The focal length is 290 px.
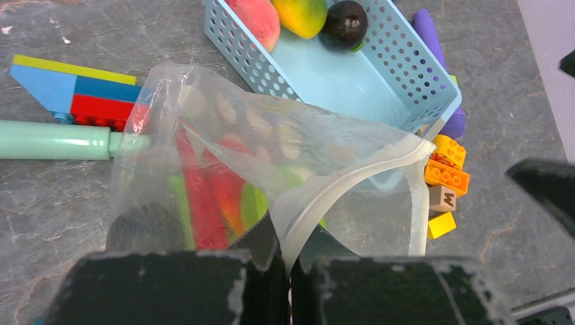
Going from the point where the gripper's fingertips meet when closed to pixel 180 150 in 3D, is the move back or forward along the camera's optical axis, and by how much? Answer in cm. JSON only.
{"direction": "forward", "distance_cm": 10.3}

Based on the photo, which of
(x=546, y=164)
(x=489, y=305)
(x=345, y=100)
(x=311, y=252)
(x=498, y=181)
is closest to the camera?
(x=489, y=305)

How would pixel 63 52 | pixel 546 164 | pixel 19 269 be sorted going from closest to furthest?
pixel 546 164 → pixel 19 269 → pixel 63 52

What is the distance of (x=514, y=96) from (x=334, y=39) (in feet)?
1.455

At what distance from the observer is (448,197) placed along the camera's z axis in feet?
1.348

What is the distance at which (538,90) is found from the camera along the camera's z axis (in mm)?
629

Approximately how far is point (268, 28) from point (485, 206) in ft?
1.438

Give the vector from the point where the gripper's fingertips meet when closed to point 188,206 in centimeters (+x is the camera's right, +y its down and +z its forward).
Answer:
(-8.6, 1.8, 9.8)

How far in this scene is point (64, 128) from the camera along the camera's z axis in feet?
0.842

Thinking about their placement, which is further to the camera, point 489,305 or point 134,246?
point 134,246

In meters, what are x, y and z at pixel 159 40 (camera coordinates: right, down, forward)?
(-0.154, -0.142, 0.337)

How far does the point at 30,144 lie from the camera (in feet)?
0.806

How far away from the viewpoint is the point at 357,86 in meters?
0.431

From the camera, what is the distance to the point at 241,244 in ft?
0.281

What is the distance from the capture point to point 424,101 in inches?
16.92

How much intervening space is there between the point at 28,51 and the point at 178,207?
0.222 meters

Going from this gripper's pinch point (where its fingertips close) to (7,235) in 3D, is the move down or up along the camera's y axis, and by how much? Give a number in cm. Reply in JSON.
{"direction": "down", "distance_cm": 4.3}

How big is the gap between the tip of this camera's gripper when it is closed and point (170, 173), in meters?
0.152

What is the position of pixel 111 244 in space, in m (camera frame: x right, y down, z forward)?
(-0.169, 0.076, 0.273)

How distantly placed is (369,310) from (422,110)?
0.459m

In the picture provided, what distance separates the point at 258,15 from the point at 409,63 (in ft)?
0.735

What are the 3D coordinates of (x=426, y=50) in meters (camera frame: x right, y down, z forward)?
(0.177, -0.150, 0.385)

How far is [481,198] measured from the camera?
480 millimetres

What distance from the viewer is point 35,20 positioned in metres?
0.294

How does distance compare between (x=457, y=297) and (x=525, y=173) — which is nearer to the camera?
(x=457, y=297)

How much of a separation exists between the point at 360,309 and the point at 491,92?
26.34 inches

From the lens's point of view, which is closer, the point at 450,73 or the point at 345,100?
the point at 345,100
